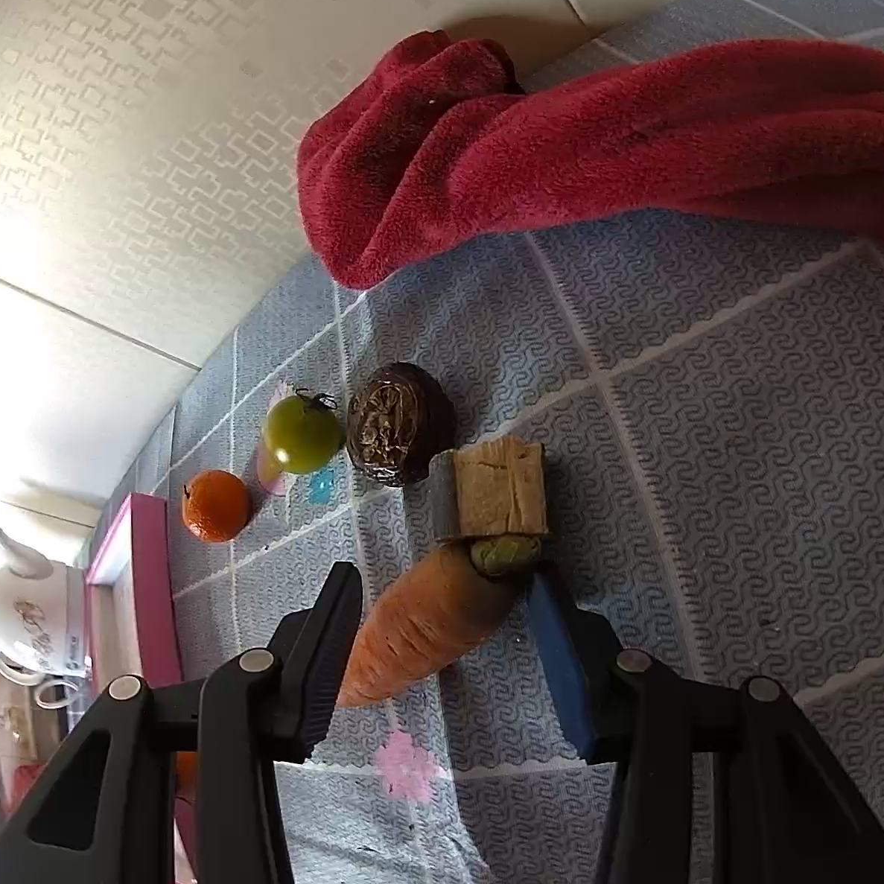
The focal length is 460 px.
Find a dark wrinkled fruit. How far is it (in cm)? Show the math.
Position in the image: (400, 423)
Endpoints: (356, 471), (437, 381)
Apparent size = √((437 - 356)² + (471 - 381)²) = 121 px
Actual size ≈ 4.1 cm
Depth = focal length · actual size / apparent size = 460 · 4.1 / 121 = 15.6 cm
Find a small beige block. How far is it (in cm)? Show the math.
Position in the image: (499, 494)
Endpoints: (428, 492), (545, 484)
Apparent size = √((545 - 428)² + (492 - 484)²) = 117 px
Actual size ≈ 3.1 cm
Depth = focal length · actual size / apparent size = 460 · 3.1 / 117 = 12.2 cm
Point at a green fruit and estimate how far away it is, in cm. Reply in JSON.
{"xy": [303, 433], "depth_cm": 17.9}
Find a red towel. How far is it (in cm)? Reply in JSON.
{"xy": [640, 147], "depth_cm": 10.4}
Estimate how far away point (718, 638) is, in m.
0.092
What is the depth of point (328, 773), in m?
0.150
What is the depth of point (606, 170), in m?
0.115
